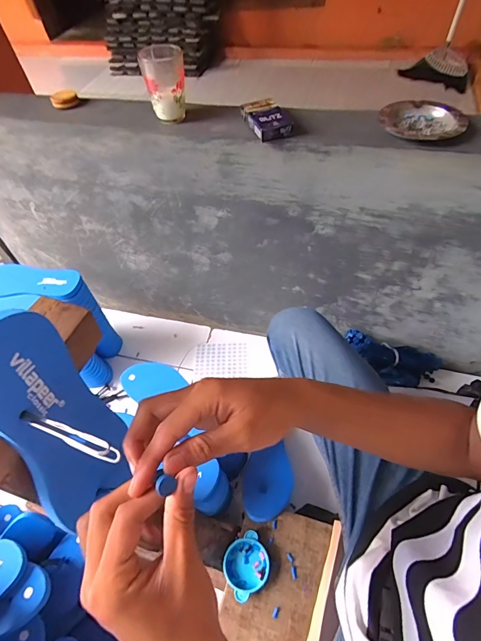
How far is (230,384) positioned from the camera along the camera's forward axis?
279 mm

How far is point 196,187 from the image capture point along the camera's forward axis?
64.1cm

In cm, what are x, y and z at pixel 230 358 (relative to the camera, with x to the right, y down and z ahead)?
(-2.6, 9.4, 89.7)

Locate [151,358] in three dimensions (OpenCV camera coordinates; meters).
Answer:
(-0.235, 0.101, 0.944)

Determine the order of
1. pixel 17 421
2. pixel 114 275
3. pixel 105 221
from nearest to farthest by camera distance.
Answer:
1. pixel 17 421
2. pixel 105 221
3. pixel 114 275

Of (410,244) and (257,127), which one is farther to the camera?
(410,244)

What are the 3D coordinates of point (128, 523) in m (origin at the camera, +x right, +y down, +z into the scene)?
(-0.070, 0.128, 0.225)

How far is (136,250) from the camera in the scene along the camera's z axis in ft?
2.688

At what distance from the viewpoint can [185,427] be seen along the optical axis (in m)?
0.254

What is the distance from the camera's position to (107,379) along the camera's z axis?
882 mm

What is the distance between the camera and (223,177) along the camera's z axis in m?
0.611

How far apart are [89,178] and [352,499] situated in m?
0.712

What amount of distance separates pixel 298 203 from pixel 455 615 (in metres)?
0.546

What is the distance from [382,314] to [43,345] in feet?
2.213

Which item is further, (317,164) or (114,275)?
(114,275)

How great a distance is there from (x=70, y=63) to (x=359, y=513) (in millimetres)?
2594

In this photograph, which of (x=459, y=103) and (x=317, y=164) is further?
(x=459, y=103)

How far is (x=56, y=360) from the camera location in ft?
0.887

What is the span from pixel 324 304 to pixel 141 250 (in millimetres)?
430

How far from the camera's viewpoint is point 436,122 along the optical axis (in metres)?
0.527

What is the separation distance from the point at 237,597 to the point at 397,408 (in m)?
0.423

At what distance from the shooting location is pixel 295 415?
28.8 centimetres

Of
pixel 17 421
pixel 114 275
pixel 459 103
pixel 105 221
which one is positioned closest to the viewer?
pixel 17 421
